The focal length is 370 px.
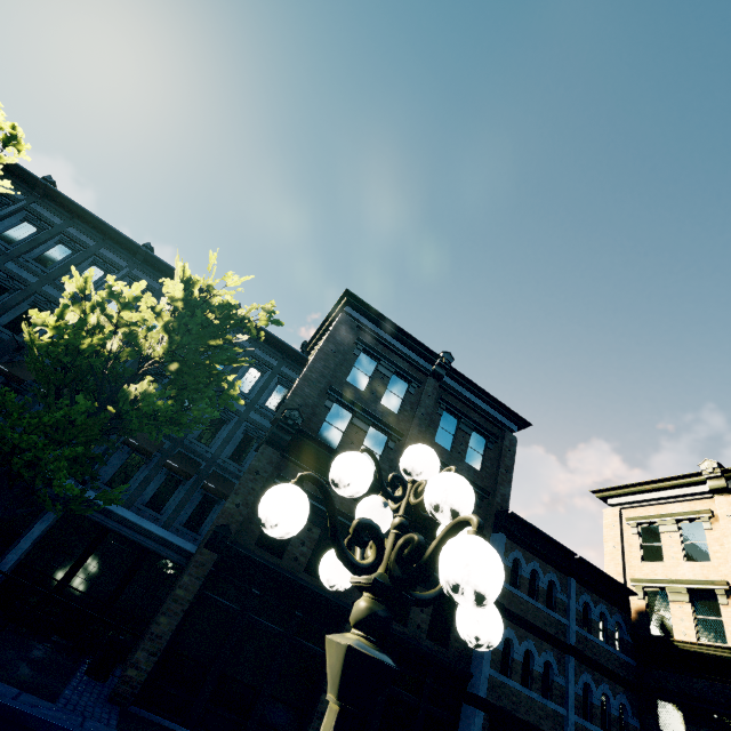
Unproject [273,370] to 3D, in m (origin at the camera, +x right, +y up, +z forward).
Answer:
(-4.67, -0.26, 18.58)

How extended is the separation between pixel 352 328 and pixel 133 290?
9.34 m

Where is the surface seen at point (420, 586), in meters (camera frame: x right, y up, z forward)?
(2.01, -8.02, 13.26)

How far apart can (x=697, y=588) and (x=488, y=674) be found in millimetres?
10280

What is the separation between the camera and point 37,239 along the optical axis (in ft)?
52.5

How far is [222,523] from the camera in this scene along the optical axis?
1100 centimetres

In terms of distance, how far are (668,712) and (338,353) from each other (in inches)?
747

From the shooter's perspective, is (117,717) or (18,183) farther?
(18,183)

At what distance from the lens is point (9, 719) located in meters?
6.19

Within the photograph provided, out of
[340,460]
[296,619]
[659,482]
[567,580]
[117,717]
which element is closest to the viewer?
[340,460]

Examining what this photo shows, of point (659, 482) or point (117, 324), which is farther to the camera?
point (659, 482)

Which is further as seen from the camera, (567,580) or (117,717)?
(567,580)

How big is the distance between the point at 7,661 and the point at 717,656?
21.9 m

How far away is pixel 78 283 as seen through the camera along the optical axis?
9.59 meters

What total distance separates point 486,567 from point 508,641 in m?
16.0

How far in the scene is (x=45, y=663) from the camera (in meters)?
8.91

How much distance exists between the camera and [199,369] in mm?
11016

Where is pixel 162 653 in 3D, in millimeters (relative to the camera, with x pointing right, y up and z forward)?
(-5127, -7293, 9242)

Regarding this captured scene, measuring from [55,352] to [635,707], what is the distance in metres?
23.2

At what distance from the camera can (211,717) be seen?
9219 millimetres

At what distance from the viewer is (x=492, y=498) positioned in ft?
54.0

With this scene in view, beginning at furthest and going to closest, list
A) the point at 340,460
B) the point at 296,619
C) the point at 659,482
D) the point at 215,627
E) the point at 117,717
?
the point at 659,482, the point at 296,619, the point at 215,627, the point at 117,717, the point at 340,460

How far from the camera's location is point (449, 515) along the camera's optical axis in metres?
1.69
